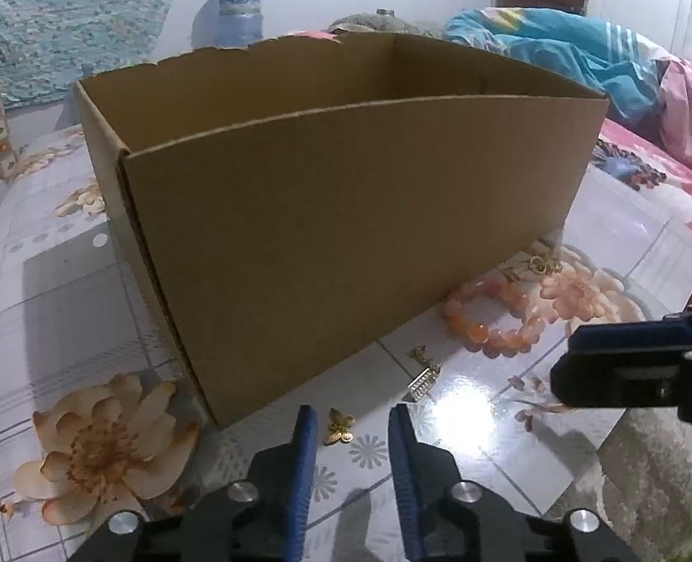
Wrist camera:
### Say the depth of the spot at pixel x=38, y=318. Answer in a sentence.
That's 7.0 inches.

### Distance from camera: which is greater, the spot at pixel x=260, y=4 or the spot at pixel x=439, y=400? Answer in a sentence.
The spot at pixel x=260, y=4 is the more distant one.

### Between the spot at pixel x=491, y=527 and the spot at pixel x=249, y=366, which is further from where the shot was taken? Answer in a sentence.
The spot at pixel x=249, y=366 is further.

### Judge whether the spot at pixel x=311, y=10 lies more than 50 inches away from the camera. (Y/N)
Y

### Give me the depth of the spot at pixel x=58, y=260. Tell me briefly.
Depth: 8.7 inches.

